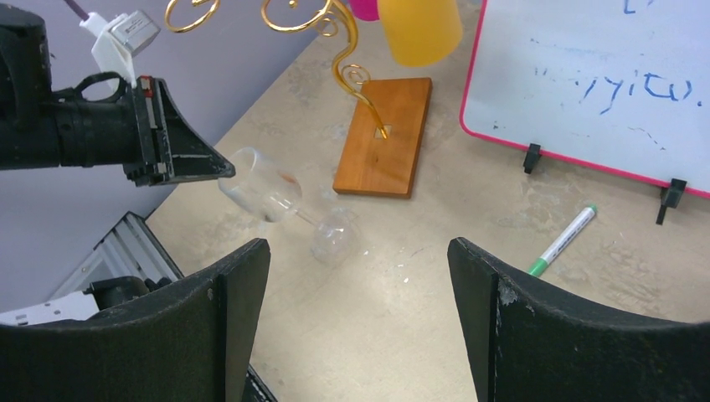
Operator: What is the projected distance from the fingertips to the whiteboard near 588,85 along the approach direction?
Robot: 11.1in or so.
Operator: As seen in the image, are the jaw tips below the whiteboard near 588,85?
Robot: Yes.
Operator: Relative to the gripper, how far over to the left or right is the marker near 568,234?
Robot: Looks like 9.9in to the right.
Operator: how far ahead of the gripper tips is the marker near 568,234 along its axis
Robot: 6.5in or so.
